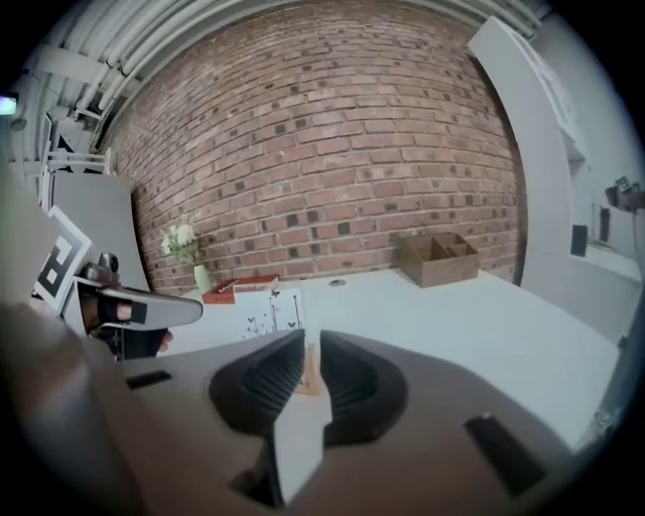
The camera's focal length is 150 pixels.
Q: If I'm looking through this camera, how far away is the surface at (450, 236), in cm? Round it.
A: It's about 39 centimeters away.
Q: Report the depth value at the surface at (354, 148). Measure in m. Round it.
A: About 0.45 meters.
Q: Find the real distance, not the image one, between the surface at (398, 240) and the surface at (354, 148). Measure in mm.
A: ~356 millimeters
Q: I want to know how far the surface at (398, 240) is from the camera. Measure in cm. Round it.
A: It's about 50 centimeters away.
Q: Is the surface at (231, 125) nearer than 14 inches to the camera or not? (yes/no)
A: No.
